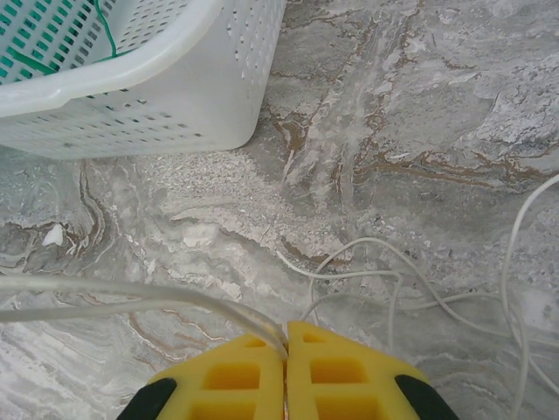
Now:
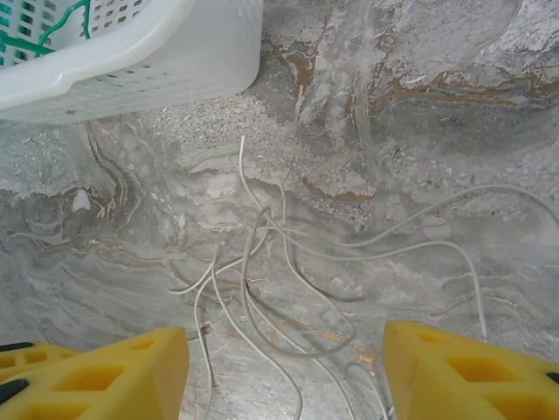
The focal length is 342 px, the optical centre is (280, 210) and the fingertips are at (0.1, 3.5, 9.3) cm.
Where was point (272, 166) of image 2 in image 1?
[252, 221]
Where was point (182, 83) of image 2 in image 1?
[178, 129]
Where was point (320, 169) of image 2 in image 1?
[299, 229]
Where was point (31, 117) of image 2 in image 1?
[28, 146]
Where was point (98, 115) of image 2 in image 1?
[94, 155]
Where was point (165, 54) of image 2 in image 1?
[165, 92]
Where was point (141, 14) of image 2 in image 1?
[146, 45]
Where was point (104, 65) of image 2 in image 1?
[101, 84]
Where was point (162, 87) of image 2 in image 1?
[159, 131]
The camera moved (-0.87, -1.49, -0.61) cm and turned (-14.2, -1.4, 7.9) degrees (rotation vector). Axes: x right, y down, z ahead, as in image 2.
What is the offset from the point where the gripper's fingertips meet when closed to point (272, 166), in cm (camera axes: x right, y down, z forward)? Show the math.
In image 1: (252, 221)
Lens distortion: small
Without the rotation = (252, 221) rotated by (14.2, 1.4, -7.9) degrees = (256, 139)
Disparity in y = 139 - 166 = -27 px
Pixels from centre = 139 - 210 = -71 px
Depth = (focal length × move down - pixels from centre × move ahead) / disparity = (342 × (-1.49) - (-71) × (-0.61)) / (-27) = (-509.58 - 43.31) / (-27) = -552.89 / (-27) = 20.5 cm
Right of the camera = (x - centre x) × depth / focal length = (272 - 280) × 20.5 / 342 = -0.5 cm
Down from the camera = (y - centre y) × depth / focal length = (166 - 210) × 20.5 / 342 = -2.6 cm
From the fingertips = (right, down, depth) - fingertips = (-0.5, -2.6, 20.5) - (0.1, 3.5, 9.3) = (-0.6, -6.1, 11.2) cm
Between the fingers? no
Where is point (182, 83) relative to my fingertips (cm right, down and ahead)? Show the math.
In image 1: (178, 129)
Lens distortion: small
Without the rotation = (178, 129) rotated by (14.2, 1.4, -7.9) degrees = (161, 49)
Disparity in y = 49 - 83 = -34 px
Pixels from centre = 49 - 210 = -161 px
Depth = (focal length × move down - pixels from centre × move ahead) / disparity = (342 × (-1.49) - (-161) × (-0.61)) / (-34) = (-509.58 - 98.21) / (-34) = -607.79 / (-34) = 17.9 cm
Right of the camera = (x - centre x) × depth / focal length = (182 - 280) × 17.9 / 342 = -5.1 cm
Down from the camera = (y - centre y) × depth / focal length = (83 - 210) × 17.9 / 342 = -6.6 cm
From the fingertips = (right, down, depth) - fingertips = (-5.1, -6.6, 17.9) - (0.1, 3.5, 9.3) = (-5.2, -10.1, 8.6) cm
Between the fingers? no
